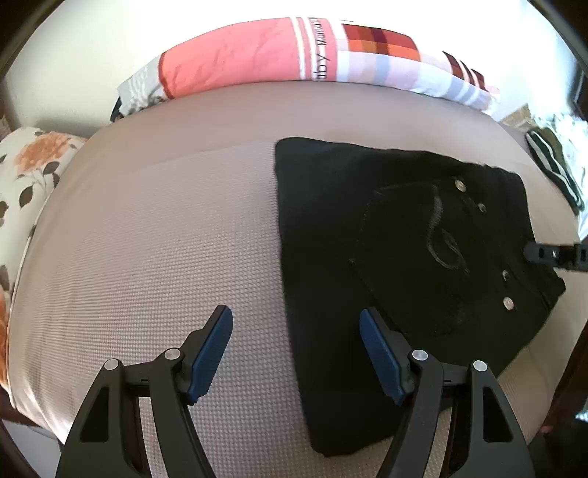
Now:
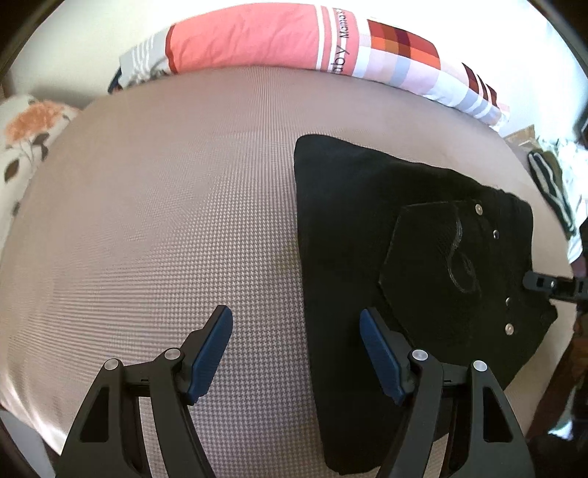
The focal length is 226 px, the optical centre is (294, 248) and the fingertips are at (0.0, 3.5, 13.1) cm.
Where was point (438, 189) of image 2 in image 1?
[414, 171]
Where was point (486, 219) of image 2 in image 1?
[470, 195]
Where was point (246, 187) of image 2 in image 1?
[236, 195]
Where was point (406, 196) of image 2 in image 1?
[380, 182]
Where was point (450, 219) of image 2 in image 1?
[427, 198]
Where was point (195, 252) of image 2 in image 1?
[193, 256]
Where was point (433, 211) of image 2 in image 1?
[408, 192]
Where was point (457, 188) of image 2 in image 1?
[435, 168]
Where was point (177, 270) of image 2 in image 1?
[177, 273]
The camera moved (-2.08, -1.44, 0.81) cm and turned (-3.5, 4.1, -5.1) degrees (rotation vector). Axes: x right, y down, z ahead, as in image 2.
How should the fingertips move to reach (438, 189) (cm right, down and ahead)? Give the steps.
Same point in image 1: (414, 171)
Lens distortion: too large to triangulate
Depth by eye ~ 14.3 cm
Right of the camera ~ 11.0 cm
Down from the camera ~ -4.5 cm
Offset = (right, down, depth) - fingertips = (11.0, -4.5, 14.3) - (0.0, 3.5, 13.1) = (11.0, -8.0, 1.2) cm
Would the fingertips close on that exact spot? no
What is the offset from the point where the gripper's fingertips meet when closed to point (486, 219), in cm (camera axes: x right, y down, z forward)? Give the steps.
Same point in image 1: (470, 195)
Lens distortion: too large to triangulate
Depth by eye ~ 14.4 cm
Right of the camera ~ 17.0 cm
Down from the camera ~ -2.6 cm
Offset = (right, down, depth) - fingertips = (17.0, -2.6, 14.4) - (0.0, 3.5, 13.1) = (17.0, -6.1, 1.3) cm
Would the fingertips close on that exact spot? no
